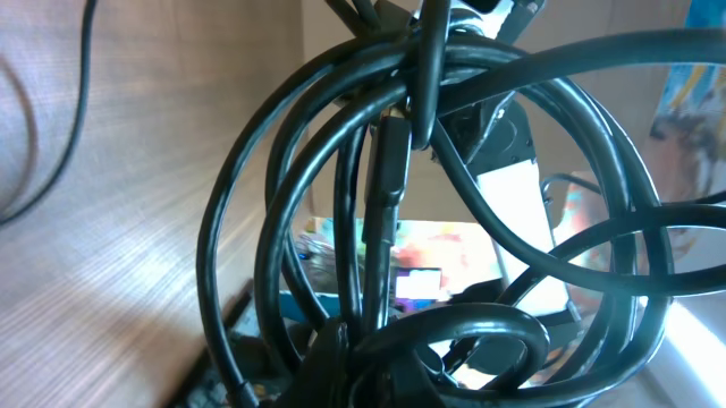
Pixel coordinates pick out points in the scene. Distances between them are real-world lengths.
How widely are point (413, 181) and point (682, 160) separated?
2090 mm

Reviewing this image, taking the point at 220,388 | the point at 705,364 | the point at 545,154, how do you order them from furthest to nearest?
1. the point at 705,364
2. the point at 545,154
3. the point at 220,388

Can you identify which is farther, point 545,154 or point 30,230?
point 545,154

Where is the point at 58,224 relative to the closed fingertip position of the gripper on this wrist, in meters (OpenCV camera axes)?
(-0.242, -0.018, 0.194)

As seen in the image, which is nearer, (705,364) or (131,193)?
(131,193)

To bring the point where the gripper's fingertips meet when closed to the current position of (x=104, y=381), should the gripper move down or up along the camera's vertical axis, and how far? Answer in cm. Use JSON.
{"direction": "down", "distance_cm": 13.2}

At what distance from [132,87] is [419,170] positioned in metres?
0.684

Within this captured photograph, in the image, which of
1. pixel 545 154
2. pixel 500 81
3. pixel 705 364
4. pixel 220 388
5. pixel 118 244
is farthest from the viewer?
pixel 705 364

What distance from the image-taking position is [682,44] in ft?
0.277

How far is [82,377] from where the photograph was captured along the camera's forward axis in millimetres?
319

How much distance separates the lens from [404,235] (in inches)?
98.36

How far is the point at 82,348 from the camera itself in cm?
31.7

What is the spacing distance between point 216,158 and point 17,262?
0.276 metres

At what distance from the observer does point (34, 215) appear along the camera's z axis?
271 mm

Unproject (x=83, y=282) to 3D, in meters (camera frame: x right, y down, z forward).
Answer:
(-0.242, 0.067, 0.313)

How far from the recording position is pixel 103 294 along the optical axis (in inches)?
13.20

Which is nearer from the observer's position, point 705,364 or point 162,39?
point 162,39

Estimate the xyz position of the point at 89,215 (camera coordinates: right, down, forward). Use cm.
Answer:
(-23.8, 0.9, 31.6)

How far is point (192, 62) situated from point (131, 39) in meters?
0.098

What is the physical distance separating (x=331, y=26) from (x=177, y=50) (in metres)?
0.491

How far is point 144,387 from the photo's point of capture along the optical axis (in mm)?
395

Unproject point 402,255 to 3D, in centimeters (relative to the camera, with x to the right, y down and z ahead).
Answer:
(26.6, 34.7, 255.2)

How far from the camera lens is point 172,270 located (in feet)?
1.415

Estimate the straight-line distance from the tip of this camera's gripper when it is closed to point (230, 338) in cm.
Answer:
51.5

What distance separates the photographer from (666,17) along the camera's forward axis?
0.743 meters

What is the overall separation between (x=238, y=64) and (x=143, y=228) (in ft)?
0.983

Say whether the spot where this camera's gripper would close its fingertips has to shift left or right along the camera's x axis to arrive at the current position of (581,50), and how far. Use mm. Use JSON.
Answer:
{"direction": "right", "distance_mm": 53}
